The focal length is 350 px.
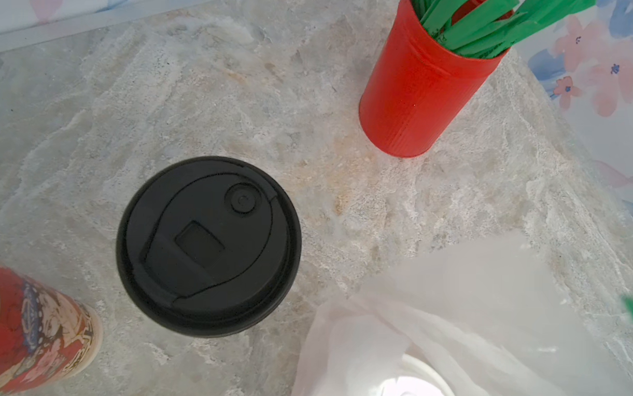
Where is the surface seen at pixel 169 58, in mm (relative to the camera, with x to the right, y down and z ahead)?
(-158, -141, 415)

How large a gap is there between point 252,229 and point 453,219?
289mm

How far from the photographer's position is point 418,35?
296 millimetres

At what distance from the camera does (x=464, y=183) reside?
0.412 meters

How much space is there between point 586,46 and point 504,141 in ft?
0.672

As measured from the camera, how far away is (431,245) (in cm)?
37.6

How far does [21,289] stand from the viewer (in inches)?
7.89

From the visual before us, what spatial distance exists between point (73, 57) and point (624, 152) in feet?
2.356

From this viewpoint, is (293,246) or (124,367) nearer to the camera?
(293,246)

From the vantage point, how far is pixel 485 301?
14.23 inches

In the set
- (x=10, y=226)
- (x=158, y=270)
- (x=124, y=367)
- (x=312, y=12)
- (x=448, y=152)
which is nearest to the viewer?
(x=158, y=270)

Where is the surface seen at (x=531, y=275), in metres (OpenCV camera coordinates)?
(0.255, 0.086, 0.381)

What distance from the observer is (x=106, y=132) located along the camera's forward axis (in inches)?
14.75

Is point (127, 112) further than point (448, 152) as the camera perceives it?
No

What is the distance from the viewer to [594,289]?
1.297ft

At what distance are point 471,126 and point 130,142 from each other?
398 millimetres

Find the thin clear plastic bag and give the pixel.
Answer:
(481, 297)

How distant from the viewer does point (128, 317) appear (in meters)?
0.318
